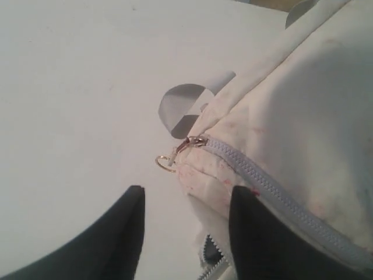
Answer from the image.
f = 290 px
Q: What lateral offset separates the bag located at column 303, row 117 from the gripper's fingertips?
A: Close to 4.4 inches to the right.
Q: How far in the gripper's pointing direction does the bag located at column 303, row 117 lie beyond the fingertips?
A: Roughly 6.5 inches.
